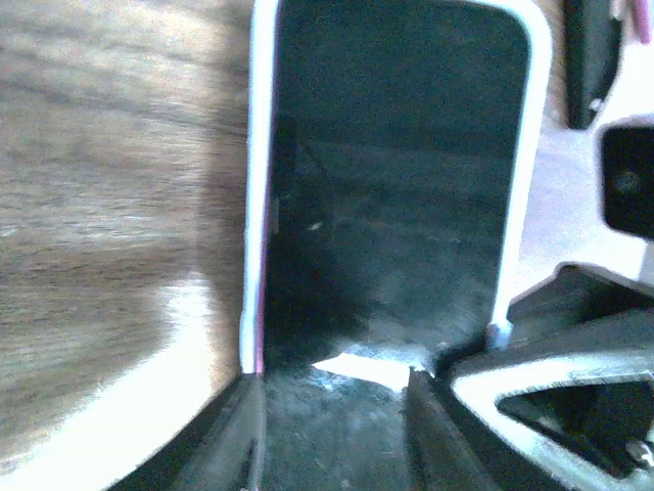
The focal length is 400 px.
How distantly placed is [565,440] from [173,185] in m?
0.142

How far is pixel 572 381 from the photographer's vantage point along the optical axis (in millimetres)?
119

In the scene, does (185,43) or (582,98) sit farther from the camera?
(582,98)

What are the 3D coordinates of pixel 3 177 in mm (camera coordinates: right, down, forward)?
(-60, -13, 73)

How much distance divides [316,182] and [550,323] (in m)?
0.101

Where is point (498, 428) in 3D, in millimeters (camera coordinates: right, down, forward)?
(52, 55, 123)

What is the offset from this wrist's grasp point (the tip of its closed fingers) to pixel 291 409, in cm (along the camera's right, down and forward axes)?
(-1.2, 1.1, 1.8)

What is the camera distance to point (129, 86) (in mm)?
84

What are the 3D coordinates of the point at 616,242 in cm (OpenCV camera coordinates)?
(36.3, -0.8, 50.3)

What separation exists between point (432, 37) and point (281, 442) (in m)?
0.114

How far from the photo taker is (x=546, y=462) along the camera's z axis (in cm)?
12.4

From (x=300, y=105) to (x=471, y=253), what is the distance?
0.202 feet

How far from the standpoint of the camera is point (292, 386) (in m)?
0.112

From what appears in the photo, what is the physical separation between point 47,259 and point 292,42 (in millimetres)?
71

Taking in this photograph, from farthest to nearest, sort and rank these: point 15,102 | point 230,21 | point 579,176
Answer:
point 579,176 > point 230,21 > point 15,102

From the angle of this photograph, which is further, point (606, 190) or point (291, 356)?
point (606, 190)

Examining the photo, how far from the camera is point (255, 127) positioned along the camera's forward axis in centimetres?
9.7

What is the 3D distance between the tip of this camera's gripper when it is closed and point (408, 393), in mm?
18

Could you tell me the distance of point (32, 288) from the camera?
80mm

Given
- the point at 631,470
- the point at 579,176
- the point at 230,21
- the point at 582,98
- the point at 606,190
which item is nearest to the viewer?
the point at 230,21

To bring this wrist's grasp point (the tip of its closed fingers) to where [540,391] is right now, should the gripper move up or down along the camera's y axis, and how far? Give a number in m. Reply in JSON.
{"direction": "down", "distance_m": 0.019}

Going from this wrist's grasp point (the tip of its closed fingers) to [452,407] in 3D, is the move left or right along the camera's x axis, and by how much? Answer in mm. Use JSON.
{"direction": "right", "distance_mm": 21}

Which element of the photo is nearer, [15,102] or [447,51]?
[15,102]

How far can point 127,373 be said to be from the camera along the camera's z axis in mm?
98

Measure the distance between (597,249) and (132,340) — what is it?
0.478 m

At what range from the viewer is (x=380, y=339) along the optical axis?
11.5 cm

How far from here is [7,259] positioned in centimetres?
7.6
